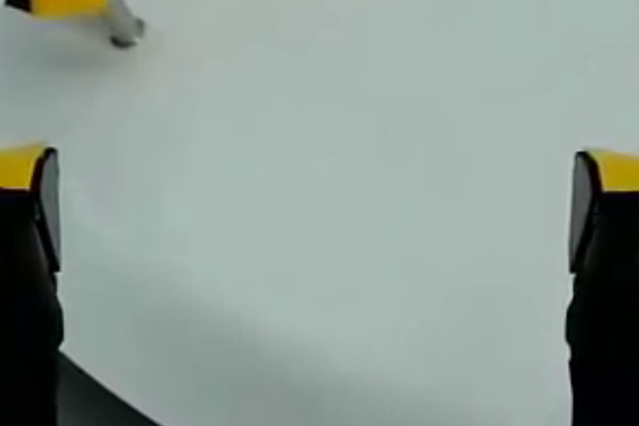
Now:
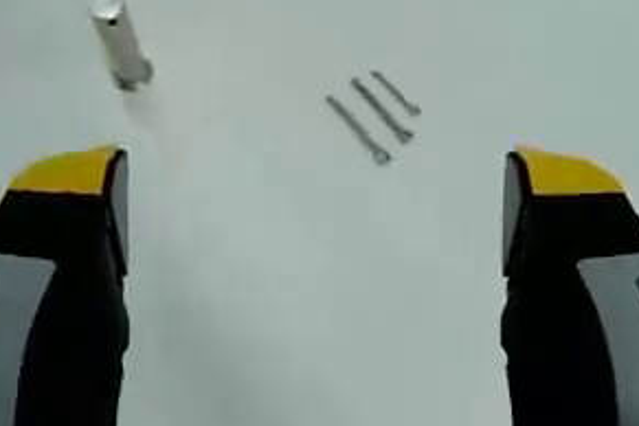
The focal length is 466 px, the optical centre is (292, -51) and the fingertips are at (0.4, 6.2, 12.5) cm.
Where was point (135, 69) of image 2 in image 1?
[130, 30]
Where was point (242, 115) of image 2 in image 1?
[229, 11]
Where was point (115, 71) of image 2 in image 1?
[112, 37]
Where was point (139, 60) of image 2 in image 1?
[132, 22]
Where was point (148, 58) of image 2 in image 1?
[138, 17]
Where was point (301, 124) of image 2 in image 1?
out of view
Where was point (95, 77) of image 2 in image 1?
[95, 49]
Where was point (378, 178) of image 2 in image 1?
out of view
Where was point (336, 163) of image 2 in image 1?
[318, 2]
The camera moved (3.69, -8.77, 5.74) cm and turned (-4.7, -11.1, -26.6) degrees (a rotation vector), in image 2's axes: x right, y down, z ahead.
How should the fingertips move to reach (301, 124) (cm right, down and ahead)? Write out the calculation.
In image 1: out of view, so can't triangulate
Depth by eye ≈ 25.0 cm
Right of the camera ≈ 0.5 cm
Down from the camera ≈ 9.8 cm
From the fingertips = (right, down, depth) - fingertips = (0.5, 9.8, 25.0) - (0.4, 6.2, 12.5) = (0.1, 3.6, 12.5) cm
Between the fingers? no
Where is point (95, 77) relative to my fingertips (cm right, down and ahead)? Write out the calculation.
In image 1: (95, 49)
Lens distortion: too large to triangulate
Depth by eye ≈ 26.5 cm
Right of the camera ≈ -12.3 cm
Down from the camera ≈ 8.0 cm
From the fingertips = (right, down, depth) - fingertips = (-12.3, 8.0, 26.5) - (0.4, 6.2, 12.5) = (-12.7, 1.8, 14.0) cm
Between the fingers? no
